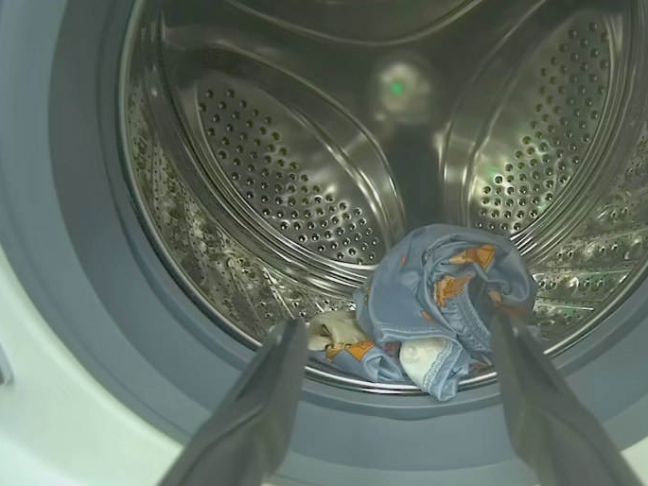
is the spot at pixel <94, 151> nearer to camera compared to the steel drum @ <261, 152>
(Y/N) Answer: Y
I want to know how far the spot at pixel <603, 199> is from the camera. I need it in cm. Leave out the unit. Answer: 46.4
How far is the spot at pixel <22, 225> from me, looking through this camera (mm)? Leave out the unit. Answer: 188
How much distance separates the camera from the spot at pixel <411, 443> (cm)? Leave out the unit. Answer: 25.8
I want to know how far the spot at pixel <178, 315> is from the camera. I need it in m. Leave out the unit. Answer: 0.276
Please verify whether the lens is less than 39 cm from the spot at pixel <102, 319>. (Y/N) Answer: Y
